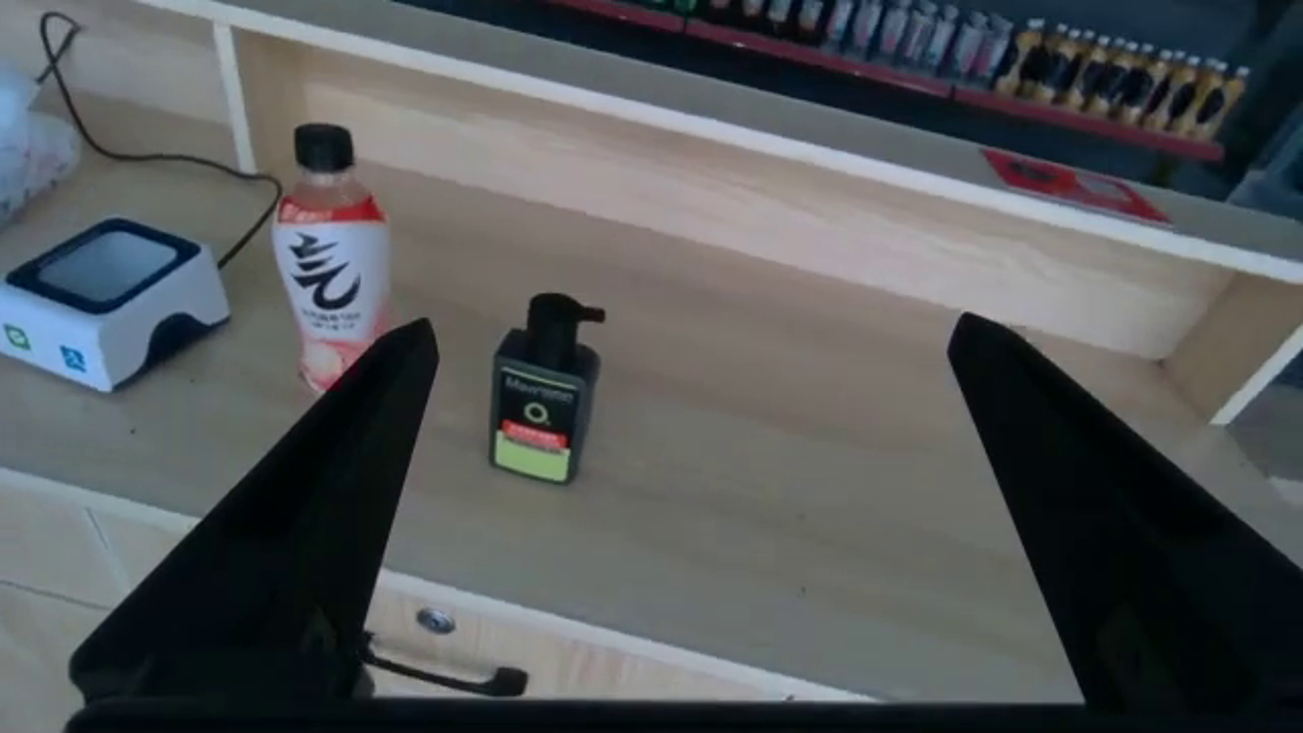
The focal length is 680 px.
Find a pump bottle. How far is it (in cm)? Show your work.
Position in the image: (542, 398)
Endpoints: (493, 374), (593, 396)
Size in the image = sqrt((593 - 493)**2 + (396 - 374)**2) = 102 px
True size ~ 6.4 cm
Distance = focal length * true size / size in the image = 680 * 6.4 / 102 = 42.7 cm
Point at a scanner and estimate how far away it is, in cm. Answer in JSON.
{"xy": [102, 296], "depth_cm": 44.8}
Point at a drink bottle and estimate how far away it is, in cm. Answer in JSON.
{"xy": [332, 255], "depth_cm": 37.1}
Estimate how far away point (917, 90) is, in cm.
195.5
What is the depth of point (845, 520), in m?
0.510
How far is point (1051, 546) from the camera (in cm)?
9.3
